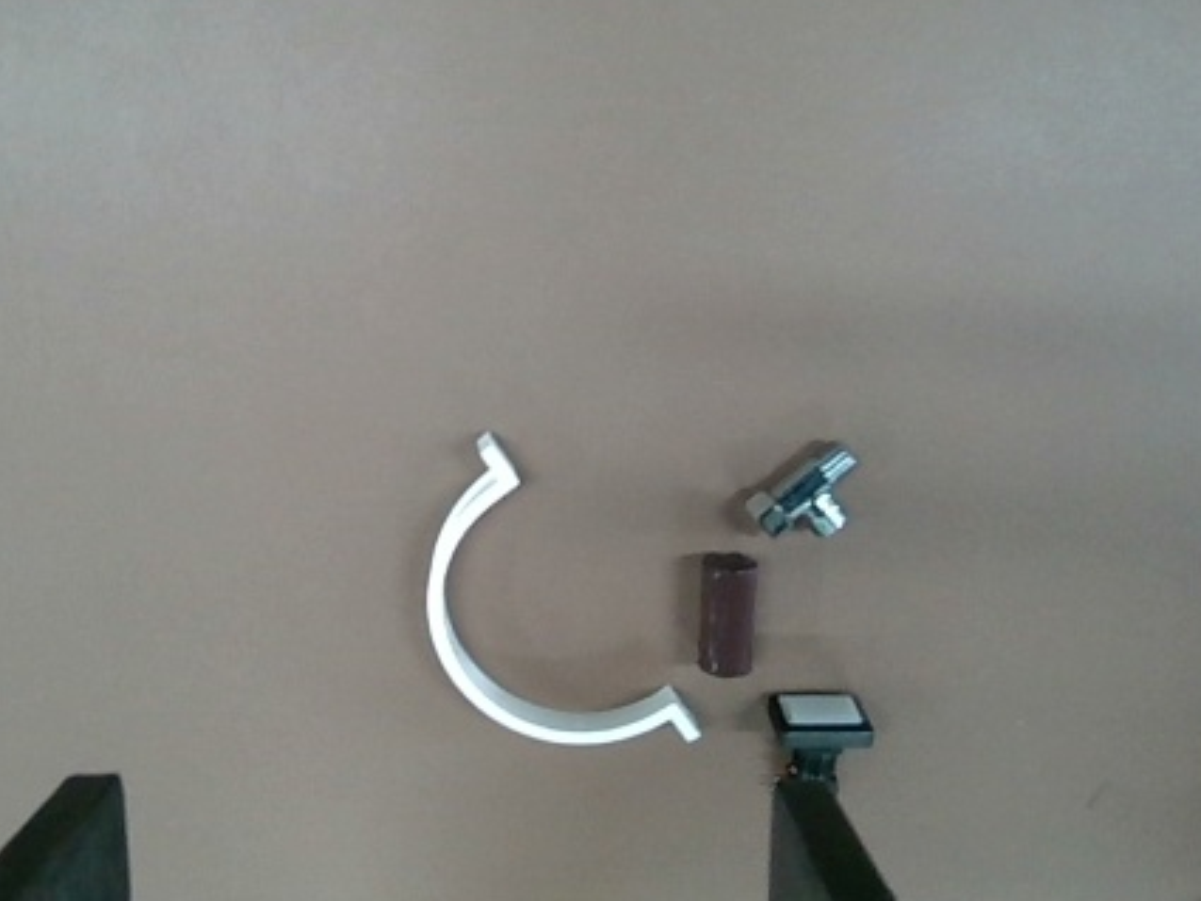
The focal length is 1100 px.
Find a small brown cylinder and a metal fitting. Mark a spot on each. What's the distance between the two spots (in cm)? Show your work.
Small brown cylinder: at (730, 611), depth: about 57.0 cm
Metal fitting: at (809, 490), depth: about 56.5 cm
Offset across the image: about 7.5 cm
Depth offset = 57.0 - 56.5 = 0.5 cm
Distance = sqrt(offset across the image^2 + depth offset^2) = sqrt(7.5^2 + 0.5^2) = 7.5 cm
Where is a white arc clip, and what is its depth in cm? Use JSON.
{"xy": [478, 684], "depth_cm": 58.8}
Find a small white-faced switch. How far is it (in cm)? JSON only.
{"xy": [820, 721], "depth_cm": 58.6}
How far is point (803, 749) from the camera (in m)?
0.589
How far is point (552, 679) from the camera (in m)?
0.605
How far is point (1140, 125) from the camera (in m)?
0.546
